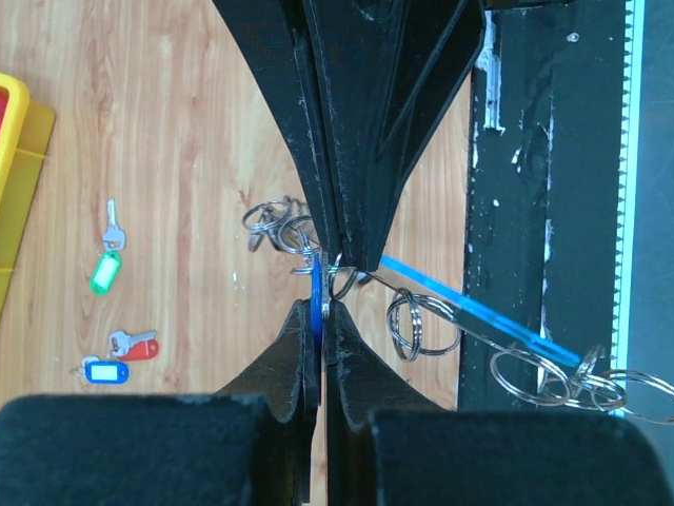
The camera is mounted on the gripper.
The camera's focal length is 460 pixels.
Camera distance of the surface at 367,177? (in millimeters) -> 114
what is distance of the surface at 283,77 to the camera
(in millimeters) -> 103
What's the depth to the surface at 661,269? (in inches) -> 14.6
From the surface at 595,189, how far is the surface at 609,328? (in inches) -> 4.5
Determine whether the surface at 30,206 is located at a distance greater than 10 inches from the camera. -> yep
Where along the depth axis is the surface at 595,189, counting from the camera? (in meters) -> 0.379
